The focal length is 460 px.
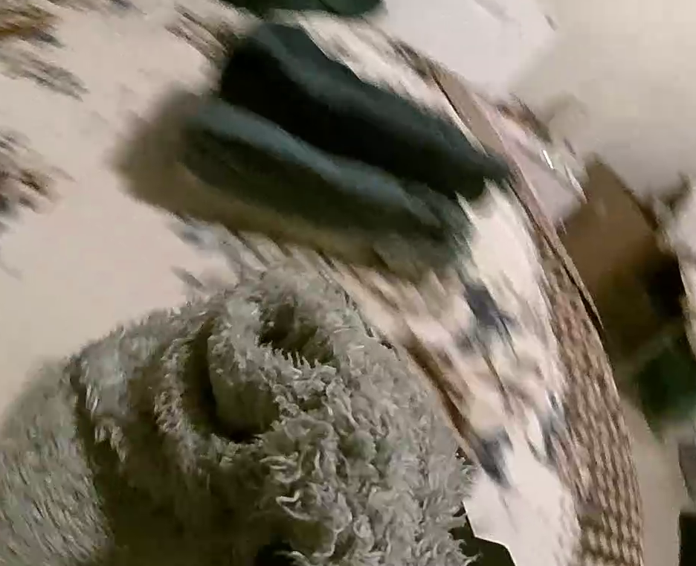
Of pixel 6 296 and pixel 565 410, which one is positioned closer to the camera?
pixel 6 296

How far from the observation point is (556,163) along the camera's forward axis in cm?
171.1

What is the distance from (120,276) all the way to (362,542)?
332mm

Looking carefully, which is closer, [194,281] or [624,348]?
[194,281]

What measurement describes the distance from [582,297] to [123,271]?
78.6cm

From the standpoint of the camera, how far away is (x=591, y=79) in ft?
5.112

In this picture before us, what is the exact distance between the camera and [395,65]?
123.8 cm

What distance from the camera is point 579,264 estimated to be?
172.7cm

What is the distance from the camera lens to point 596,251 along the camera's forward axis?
65.98 inches

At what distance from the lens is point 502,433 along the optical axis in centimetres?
44.5

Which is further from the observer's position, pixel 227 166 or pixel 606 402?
pixel 606 402

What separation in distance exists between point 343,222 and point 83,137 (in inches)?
11.30

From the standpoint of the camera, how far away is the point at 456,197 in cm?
44.9

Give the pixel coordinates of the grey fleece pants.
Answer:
(295, 445)

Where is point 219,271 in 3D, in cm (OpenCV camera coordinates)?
(-11.2, -1.3, 39.5)

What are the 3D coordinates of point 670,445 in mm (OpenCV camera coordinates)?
(1689, 757, 1862)

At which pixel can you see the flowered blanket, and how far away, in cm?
(4,190), 32.6 cm

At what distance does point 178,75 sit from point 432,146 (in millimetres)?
388

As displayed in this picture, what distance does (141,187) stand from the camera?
1.358 ft
